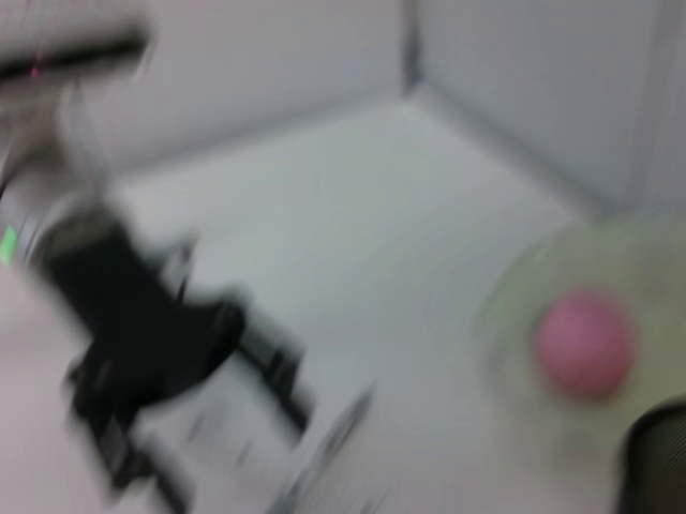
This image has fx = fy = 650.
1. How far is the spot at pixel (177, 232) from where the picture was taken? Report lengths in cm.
65.8cm
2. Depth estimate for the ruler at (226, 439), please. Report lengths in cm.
44.5cm
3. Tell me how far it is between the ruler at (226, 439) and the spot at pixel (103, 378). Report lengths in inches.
6.3in
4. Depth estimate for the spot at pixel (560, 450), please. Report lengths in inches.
16.0in
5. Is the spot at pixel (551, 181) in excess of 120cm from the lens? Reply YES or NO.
NO
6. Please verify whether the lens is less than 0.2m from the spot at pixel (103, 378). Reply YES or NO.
NO
